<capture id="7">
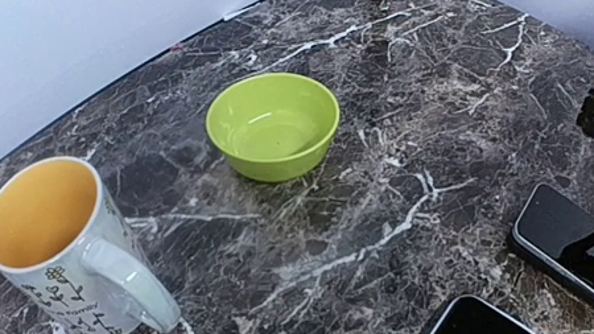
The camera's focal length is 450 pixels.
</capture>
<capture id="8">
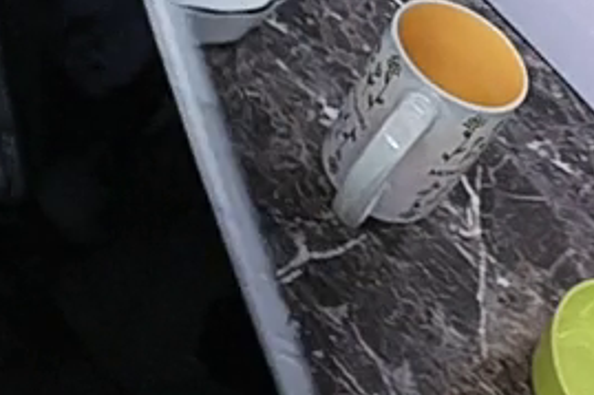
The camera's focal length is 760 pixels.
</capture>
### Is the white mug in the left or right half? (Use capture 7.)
left

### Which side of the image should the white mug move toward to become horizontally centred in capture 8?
left

